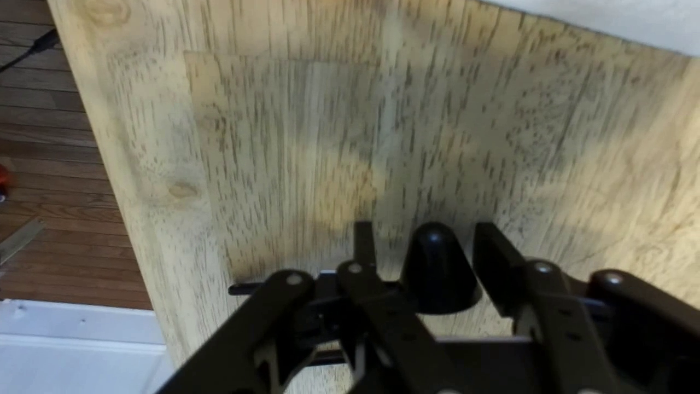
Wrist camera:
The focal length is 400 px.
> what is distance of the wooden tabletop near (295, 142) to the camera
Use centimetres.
14.6cm
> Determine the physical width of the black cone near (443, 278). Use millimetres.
29mm
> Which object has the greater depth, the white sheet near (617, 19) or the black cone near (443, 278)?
the black cone
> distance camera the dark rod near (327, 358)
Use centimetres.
22.3cm
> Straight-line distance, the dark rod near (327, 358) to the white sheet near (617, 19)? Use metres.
0.199m
